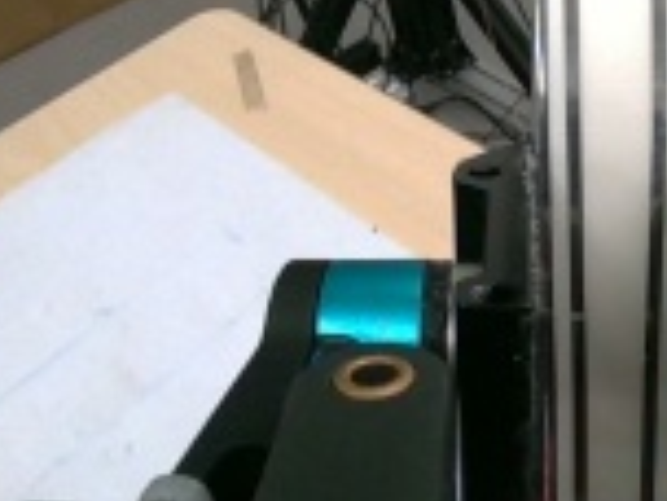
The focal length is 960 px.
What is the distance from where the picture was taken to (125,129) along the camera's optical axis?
57.6cm

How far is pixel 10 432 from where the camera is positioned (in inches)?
17.49

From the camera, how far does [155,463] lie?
1.350 feet

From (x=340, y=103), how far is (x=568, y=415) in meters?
0.492

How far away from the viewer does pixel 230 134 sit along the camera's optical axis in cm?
54.6

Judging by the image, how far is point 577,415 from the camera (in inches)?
3.61

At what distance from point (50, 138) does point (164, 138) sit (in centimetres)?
9.3

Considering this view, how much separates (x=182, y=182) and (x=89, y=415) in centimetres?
14.2

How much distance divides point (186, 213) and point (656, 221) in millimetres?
437

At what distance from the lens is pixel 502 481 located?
0.271ft

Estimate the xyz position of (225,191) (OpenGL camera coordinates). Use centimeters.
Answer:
(-5.3, 3.1, -51.4)

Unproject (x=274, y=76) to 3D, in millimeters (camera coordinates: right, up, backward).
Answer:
(-35, 109, -608)

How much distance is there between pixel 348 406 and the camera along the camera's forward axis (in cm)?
6.8

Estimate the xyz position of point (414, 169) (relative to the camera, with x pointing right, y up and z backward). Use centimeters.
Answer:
(4.5, 4.4, -51.6)

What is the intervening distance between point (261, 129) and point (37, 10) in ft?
4.762

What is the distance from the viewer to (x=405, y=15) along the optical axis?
1426mm

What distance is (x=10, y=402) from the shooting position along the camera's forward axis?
0.456 m

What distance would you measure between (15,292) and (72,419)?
0.094 metres
